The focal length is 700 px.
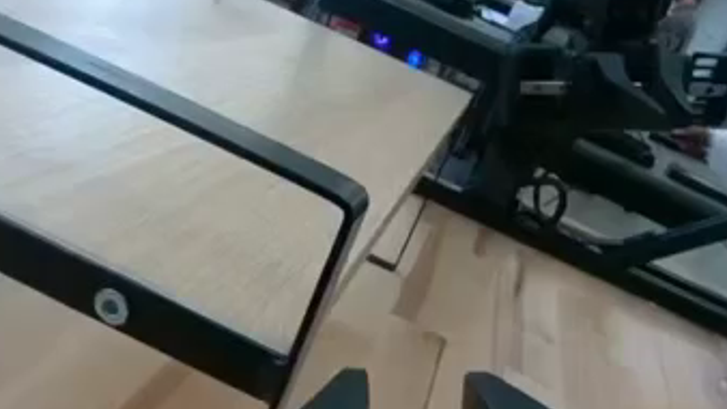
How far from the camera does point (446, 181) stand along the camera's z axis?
0.733m

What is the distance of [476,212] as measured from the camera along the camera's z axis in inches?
28.40

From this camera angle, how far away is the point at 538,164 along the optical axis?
2.411 ft

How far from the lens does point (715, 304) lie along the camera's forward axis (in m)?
0.702

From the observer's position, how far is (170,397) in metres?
0.274

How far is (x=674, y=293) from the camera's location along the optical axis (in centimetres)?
69.3

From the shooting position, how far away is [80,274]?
4.77 inches

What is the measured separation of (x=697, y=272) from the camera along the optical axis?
2.496 ft
